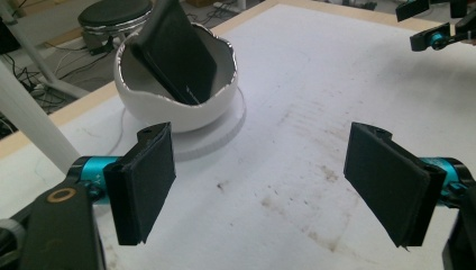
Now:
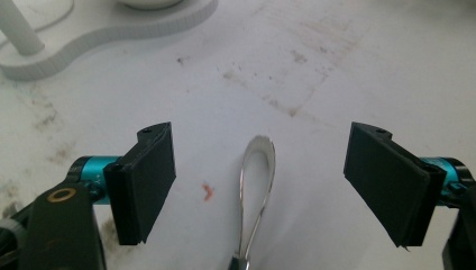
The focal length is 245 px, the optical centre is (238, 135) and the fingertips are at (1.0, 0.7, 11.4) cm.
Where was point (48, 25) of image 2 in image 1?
[103, 149]
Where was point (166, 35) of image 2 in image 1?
[204, 155]
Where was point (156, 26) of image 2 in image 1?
[195, 150]
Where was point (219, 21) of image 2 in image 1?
[250, 134]
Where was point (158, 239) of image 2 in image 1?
out of view
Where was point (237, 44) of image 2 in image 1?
[270, 161]
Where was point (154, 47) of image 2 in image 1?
[195, 171]
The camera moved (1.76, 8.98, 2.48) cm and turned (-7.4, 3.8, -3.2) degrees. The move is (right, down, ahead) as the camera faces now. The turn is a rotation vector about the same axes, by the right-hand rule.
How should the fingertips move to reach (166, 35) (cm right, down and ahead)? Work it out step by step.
Same point in image 1: (204, 155)
Lens distortion: small
Corrected for the turn = (204, 155) rotated by (7.4, -3.8, 3.2) degrees = (187, 121)
Parallax in y = 121 - 35 = 86 px
Pixels from centre = 121 - 135 = -14 px
Depth = (focal length * move down - pixels from centre * move ahead) / parallax = (245 * 8.98 - (-14) * 2.48) / 86 = (2200.1 - (-34.72)) / 86 = 2234.82 / 86 = 26.0 cm
Right of the camera = (x - centre x) * depth / focal length = (166 - 238) * 26.0 / 245 = -7.6 cm
Down from the camera = (y - centre y) * depth / focal length = (35 - 135) * 26.0 / 245 = -10.6 cm
Offset = (right, down, depth) - fingertips = (-7.6, -10.6, 26.0) - (1.0, 0.7, 11.4) = (-8.6, -11.3, 14.6) cm
Is that point where the fingertips would close? no
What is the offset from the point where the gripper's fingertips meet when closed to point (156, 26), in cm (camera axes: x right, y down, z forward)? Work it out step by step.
Same point in image 1: (195, 150)
Lens distortion: small
Corrected for the turn = (195, 150) rotated by (7.4, -3.8, 3.2) degrees = (178, 115)
Parallax in y = 115 - 26 = 89 px
Pixels from centre = 115 - 135 = -20 px
Depth = (focal length * move down - pixels from centre * move ahead) / parallax = (245 * 8.98 - (-20) * 2.48) / 89 = (2200.1 - (-49.6)) / 89 = 2249.7 / 89 = 25.3 cm
Right of the camera = (x - centre x) * depth / focal length = (156 - 238) * 25.3 / 245 = -8.5 cm
Down from the camera = (y - centre y) * depth / focal length = (26 - 135) * 25.3 / 245 = -11.3 cm
Offset = (right, down, depth) - fingertips = (-8.5, -11.3, 25.3) - (1.0, 0.7, 11.4) = (-9.5, -12.0, 13.9) cm
Is that point where the fingertips would close? no
